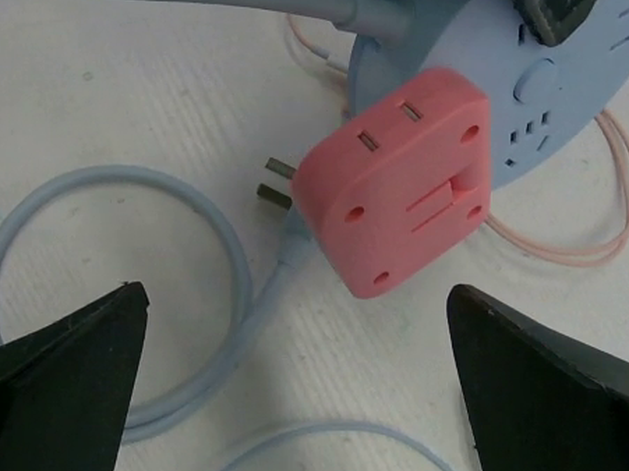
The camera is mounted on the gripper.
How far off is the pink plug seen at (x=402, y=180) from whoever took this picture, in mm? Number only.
140
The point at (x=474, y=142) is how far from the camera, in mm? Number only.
143
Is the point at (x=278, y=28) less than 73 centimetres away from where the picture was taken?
Yes.
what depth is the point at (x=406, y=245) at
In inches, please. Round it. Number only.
6
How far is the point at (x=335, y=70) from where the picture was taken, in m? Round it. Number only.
0.30
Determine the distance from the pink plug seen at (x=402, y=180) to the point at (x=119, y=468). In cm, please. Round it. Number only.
19
